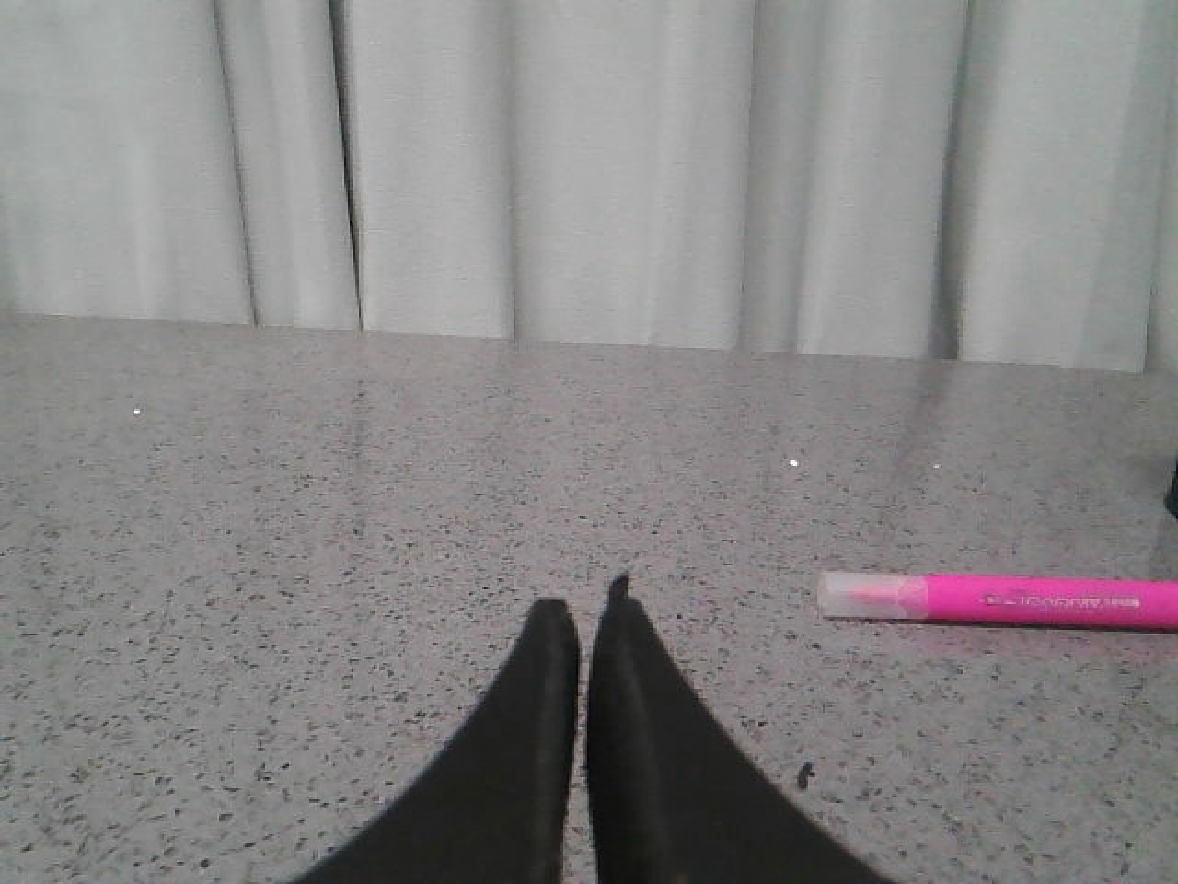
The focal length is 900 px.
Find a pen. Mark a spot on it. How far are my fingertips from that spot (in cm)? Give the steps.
Where the fingertips would meet: pixel (587, 663), depth ≈ 11.6 cm
Pen: pixel (1004, 601), depth ≈ 31.3 cm
Ahead = object depth − fingertip depth = 31.3 − 11.6 = 19.7 cm
Right of the fingertips ≈ 14.2 cm
Down from the fingertips ≈ 3.4 cm
Straight-line distance = √(ahead² + right² + down²) = √(19.7² + 14.2² + 3.4²) = 24.5 cm
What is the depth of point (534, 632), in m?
0.100
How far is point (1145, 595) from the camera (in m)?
0.316
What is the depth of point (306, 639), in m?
0.290
